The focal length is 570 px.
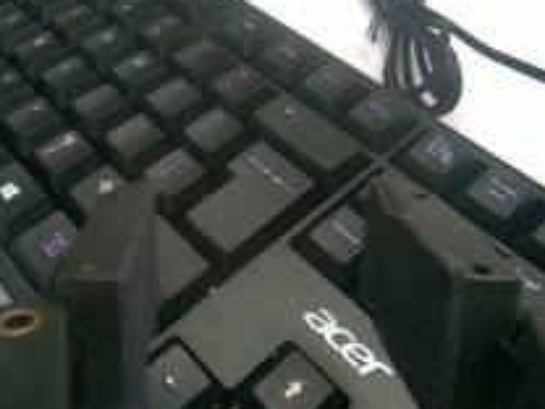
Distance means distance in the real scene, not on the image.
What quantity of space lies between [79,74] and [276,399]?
0.120 metres

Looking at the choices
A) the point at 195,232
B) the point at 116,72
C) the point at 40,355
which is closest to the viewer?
the point at 40,355

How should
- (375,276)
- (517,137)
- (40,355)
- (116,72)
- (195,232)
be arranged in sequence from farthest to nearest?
(517,137) → (116,72) → (195,232) → (375,276) → (40,355)

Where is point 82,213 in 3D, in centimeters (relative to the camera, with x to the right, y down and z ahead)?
(-5.2, 0.3, 15.1)

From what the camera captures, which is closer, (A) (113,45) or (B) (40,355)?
(B) (40,355)

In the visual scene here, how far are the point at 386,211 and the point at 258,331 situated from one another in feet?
0.181

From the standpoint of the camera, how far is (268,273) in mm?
145

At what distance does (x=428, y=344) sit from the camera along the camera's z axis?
0.081 meters

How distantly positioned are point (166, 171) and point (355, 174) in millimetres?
53

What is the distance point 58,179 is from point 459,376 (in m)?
0.119

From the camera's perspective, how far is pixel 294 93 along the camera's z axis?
184mm

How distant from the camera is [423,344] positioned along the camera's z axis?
3.26 inches

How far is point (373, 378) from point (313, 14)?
16.4 cm

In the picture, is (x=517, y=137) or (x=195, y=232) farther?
(x=517, y=137)

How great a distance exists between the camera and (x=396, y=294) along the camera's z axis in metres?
0.091

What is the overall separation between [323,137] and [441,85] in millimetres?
51

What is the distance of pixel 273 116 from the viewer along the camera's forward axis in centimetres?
17.2

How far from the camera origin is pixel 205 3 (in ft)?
0.672

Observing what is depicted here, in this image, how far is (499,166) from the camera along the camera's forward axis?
0.542 feet

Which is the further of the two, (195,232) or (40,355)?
(195,232)

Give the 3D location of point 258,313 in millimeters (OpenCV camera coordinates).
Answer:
(-4, 26, 138)

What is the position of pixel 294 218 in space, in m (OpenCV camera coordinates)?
(0.006, 0.004, 0.155)

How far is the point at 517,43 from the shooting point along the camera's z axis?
0.786 feet
